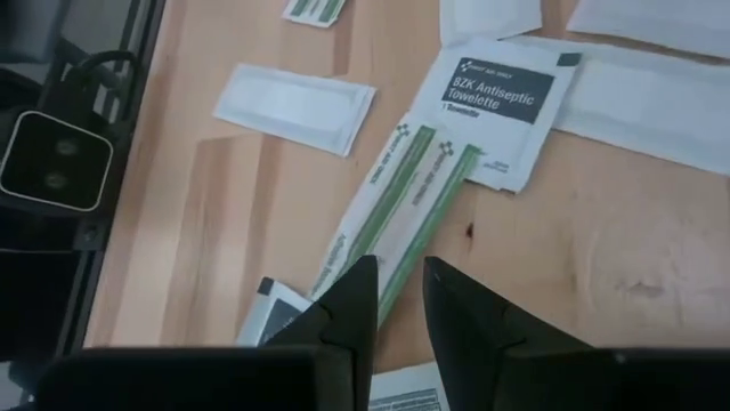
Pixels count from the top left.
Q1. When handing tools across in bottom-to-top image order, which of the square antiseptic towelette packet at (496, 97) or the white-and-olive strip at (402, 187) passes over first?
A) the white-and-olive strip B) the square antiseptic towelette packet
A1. A)

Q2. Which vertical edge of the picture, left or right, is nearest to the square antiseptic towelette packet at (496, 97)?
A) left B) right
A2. B)

